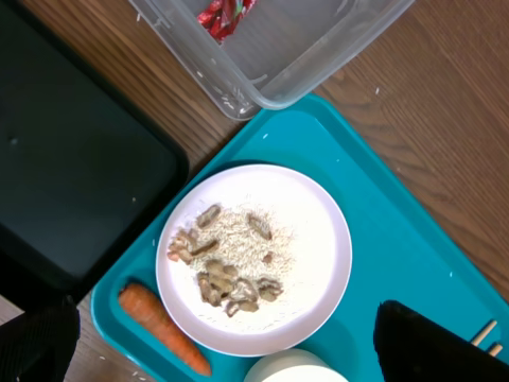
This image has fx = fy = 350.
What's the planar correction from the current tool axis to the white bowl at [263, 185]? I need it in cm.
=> right: 3.4; down: 6.6
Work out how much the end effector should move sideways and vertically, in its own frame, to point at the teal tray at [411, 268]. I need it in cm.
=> right: 19.8; down: 16.5
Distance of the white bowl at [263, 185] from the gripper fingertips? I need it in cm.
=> 23.7
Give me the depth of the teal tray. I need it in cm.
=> 36.8
